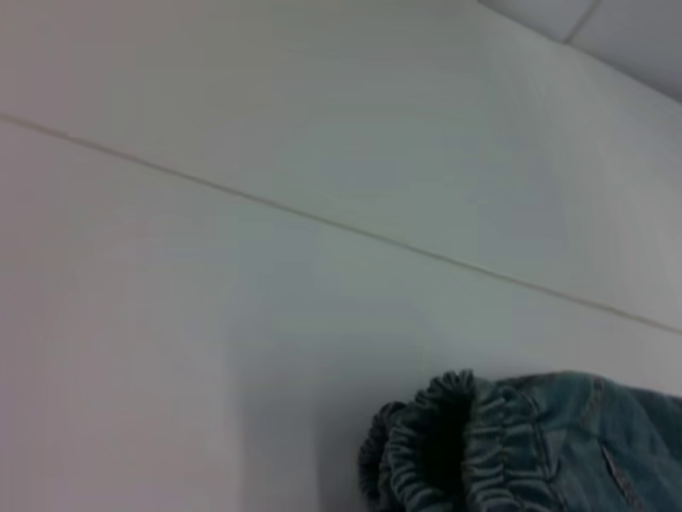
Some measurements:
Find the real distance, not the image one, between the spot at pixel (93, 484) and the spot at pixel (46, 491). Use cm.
approx 1.4 centimeters
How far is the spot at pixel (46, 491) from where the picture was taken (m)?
Approximately 0.203 meters.
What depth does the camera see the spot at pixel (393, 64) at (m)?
I'd estimate 0.584 meters.
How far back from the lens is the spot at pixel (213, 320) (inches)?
It's about 11.0 inches away.
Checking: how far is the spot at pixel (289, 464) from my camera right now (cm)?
It's 24.8 centimeters away.
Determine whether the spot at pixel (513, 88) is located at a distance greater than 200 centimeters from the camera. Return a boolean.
false
